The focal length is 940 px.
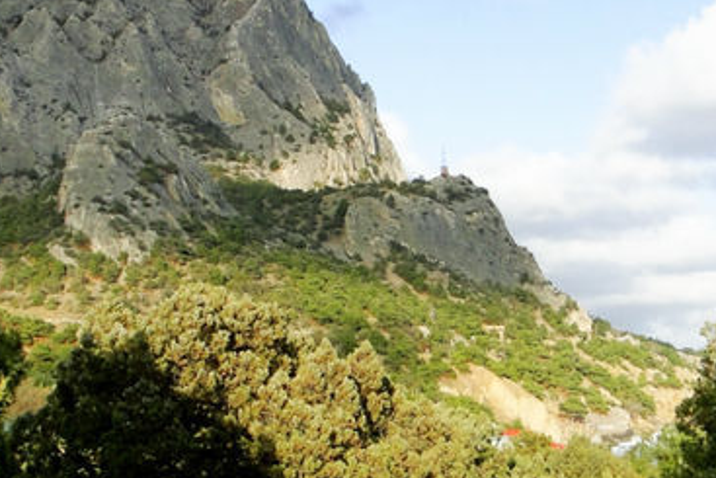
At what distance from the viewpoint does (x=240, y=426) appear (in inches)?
1020

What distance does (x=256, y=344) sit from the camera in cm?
2768

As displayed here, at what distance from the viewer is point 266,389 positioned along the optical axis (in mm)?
26300

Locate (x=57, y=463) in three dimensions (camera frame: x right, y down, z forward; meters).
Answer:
(-8.70, 6.46, 26.85)

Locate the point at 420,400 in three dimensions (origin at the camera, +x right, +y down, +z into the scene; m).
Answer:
(2.03, 5.43, 32.00)

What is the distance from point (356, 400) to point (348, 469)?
8.84 ft

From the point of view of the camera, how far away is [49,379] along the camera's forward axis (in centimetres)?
5823

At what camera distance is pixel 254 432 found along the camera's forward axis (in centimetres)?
2579

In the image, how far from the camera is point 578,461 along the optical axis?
63.3m

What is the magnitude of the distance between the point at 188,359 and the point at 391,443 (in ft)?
21.0

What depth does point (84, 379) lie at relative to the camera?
26183mm

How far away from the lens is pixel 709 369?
19293mm

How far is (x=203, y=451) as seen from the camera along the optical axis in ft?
85.2

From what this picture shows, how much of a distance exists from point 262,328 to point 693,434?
12.9 m

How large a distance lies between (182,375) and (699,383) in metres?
13.3

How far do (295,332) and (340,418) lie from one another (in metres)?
3.68

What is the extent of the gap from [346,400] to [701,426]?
456 inches

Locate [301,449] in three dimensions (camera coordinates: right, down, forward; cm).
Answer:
(-159, 571, 2569)
